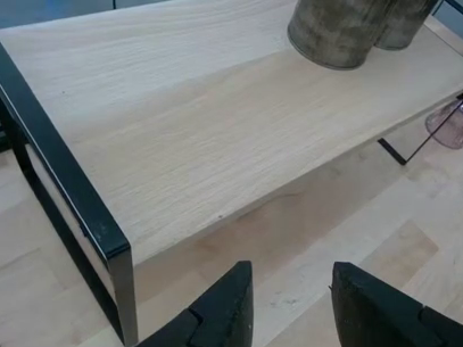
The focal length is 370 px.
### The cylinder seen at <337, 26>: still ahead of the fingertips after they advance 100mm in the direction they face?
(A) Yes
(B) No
(A) Yes

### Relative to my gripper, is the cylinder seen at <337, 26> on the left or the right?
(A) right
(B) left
(A) right

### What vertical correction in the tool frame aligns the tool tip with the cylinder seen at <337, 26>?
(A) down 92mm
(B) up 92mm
(B) up 92mm

